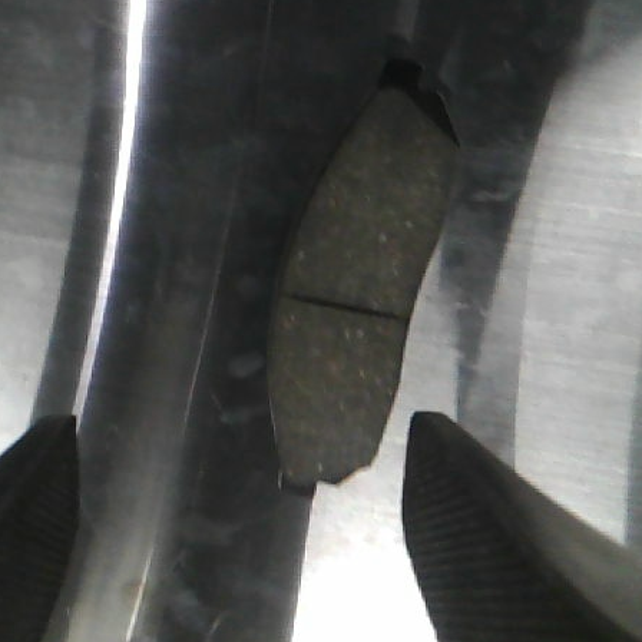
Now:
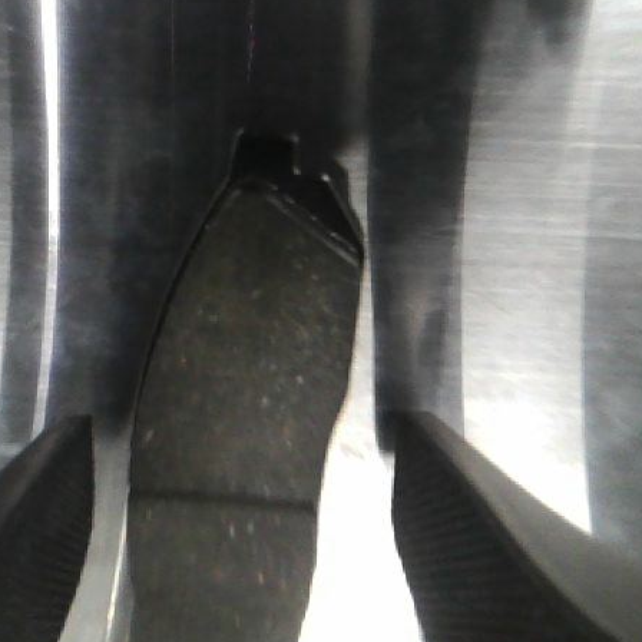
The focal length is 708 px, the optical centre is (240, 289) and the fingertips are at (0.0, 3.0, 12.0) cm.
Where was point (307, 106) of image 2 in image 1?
[432, 46]
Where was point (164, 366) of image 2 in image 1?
[319, 205]
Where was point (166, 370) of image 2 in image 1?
[320, 208]
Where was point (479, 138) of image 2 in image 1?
[567, 71]
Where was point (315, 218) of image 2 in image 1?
[432, 115]
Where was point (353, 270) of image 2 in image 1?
[453, 151]
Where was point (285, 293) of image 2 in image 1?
[407, 160]
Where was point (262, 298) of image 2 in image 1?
[391, 163]
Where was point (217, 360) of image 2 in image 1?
[354, 204]
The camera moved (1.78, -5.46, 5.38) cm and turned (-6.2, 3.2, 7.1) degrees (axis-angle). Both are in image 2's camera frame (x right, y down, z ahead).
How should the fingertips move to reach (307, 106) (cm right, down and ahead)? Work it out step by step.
In image 1: (432, 46)
Lens distortion: small
Without the rotation = (432, 46) rotated by (6.2, -3.2, -7.1) degrees = (361, -60)
Parallax in y = -60 − 106 = -166 px
Pixels from centre = -60 − 289 = -349 px
Depth = (focal length × move down − pixels from centre × move ahead) / parallax = (708 × (-5.46) − (-349) × 5.38) / (-166) = (-3865.68 − (-1877.62)) / (-166) = -1988.06 / (-166) = 12.0 cm
Right of the camera = (x − centre x) × depth / focal length = (307 − 240) × 12.0 / 708 = 1.1 cm
Down from the camera = (y − centre y) × depth / focal length = (106 − 289) × 12.0 / 708 = -3.1 cm
From the fingertips = (right, down, depth) − fingertips = (1.1, -3.1, 12.0) − (0.0, 3.0, 12.0) = (1.1, -6.1, 0.0) cm
Would closing now pinch that exact spot? no
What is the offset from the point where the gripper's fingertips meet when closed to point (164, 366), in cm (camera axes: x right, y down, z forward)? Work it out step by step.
In image 1: (319, 205)
Lens distortion: small
Without the rotation = (319, 205) rotated by (6.2, -3.2, -7.1) degrees = (264, 120)
Parallax in y = 120 − 366 = -246 px
Pixels from centre = 120 − 289 = -169 px
Depth = (focal length × move down − pixels from centre × move ahead) / parallax = (708 × (-5.46) − (-169) × 5.38) / (-246) = (-3865.68 − (-909.22)) / (-246) = -2956.46 / (-246) = 12.0 cm
Right of the camera = (x − centre x) × depth / focal length = (164 − 240) × 12.0 / 708 = -1.3 cm
Down from the camera = (y − centre y) × depth / focal length = (366 − 289) × 12.0 / 708 = 1.3 cm
From the fingertips = (right, down, depth) − fingertips = (-1.3, 1.3, 12.0) − (0.0, 3.0, 12.0) = (-1.3, -1.7, 0.0) cm
Would closing now pinch that exact spot? maybe
